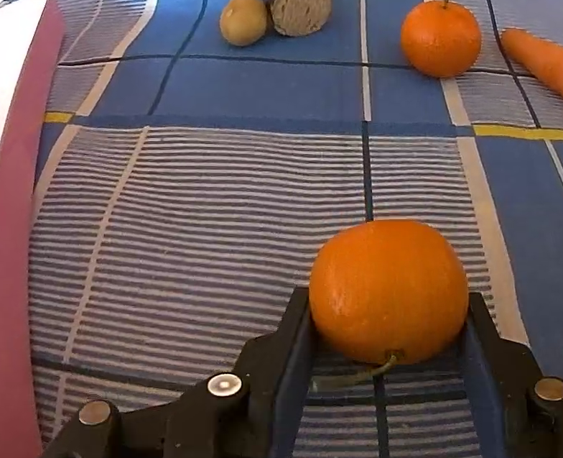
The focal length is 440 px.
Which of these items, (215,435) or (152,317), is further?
(152,317)

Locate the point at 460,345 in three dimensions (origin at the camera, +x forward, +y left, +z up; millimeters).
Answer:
(104, -44, -31)

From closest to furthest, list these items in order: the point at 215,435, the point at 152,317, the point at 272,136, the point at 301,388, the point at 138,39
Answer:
the point at 215,435 → the point at 301,388 → the point at 152,317 → the point at 272,136 → the point at 138,39

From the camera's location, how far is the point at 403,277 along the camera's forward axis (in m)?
0.096

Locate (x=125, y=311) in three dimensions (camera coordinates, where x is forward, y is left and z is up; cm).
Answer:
(13.0, 4.9, -2.6)

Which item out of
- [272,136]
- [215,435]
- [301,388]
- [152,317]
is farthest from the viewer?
[272,136]

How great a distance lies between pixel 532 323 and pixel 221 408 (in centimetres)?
9.2

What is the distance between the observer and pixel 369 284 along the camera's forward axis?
9.6 centimetres

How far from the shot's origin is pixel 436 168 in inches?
6.12

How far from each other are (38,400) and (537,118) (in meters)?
0.222

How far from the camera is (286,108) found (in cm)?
18.2

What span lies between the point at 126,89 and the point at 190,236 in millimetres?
97

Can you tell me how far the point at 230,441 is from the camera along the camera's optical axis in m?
0.074

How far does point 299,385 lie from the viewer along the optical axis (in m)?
0.094

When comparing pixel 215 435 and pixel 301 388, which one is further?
pixel 301 388

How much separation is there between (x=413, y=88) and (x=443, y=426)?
14.5 centimetres

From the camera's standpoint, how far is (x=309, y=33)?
216mm

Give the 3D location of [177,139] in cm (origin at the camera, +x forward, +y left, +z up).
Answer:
(17.4, 4.3, 3.5)

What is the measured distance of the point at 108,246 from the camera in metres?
0.145

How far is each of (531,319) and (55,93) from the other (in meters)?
0.231

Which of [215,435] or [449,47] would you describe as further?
[449,47]

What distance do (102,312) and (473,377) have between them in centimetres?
10.7

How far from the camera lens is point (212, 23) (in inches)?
8.91
